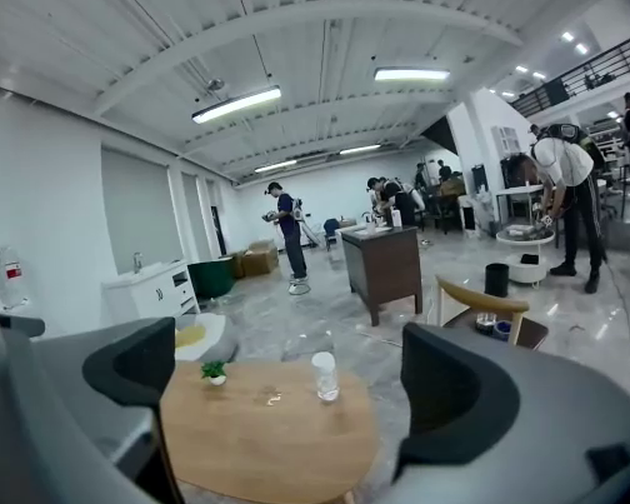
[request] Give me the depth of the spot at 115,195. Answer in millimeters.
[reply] 1552 millimeters
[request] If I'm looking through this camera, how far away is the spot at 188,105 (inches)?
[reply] 68.6 inches
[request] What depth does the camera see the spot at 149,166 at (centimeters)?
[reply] 220.4 centimeters
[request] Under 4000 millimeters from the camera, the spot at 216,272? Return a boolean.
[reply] True
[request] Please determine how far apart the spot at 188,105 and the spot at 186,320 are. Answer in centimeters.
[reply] 273.0 centimeters
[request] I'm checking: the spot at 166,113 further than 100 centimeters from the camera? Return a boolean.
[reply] True
